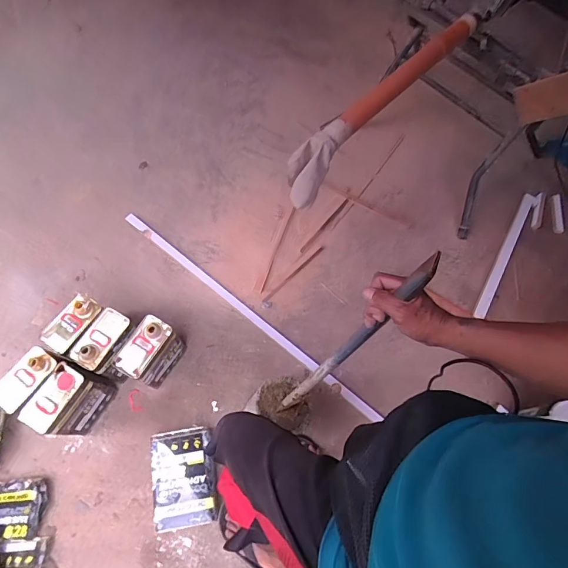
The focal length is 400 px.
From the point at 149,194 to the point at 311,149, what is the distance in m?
0.86

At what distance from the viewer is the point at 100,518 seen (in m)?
1.15

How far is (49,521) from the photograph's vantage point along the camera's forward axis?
3.755 feet

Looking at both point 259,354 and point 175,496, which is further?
point 259,354

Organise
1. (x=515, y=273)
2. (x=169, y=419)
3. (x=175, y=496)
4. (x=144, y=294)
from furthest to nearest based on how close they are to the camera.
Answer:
(x=515, y=273), (x=144, y=294), (x=169, y=419), (x=175, y=496)

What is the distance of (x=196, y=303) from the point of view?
4.650 feet

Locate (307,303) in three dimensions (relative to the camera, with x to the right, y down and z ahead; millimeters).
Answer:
(85, 70, 1462)

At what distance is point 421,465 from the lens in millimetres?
373

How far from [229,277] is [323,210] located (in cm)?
47.4

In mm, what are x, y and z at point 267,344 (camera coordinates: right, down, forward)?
(-55, 205, 1366)

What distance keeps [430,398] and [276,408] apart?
684 mm

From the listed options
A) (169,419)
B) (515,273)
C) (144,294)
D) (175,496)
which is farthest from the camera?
(515,273)

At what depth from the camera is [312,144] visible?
1014 millimetres

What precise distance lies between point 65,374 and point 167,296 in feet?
1.47

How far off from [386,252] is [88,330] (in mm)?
1087

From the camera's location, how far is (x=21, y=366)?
1.06 meters

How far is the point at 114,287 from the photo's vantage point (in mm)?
1442

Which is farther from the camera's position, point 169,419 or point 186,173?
point 186,173

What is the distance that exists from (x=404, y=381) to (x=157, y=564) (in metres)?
0.91

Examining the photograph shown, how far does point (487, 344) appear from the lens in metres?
0.50

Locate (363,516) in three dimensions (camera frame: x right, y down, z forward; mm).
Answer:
(86, 252, 435)

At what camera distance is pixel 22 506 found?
1.15 metres

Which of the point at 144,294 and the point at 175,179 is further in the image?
the point at 175,179
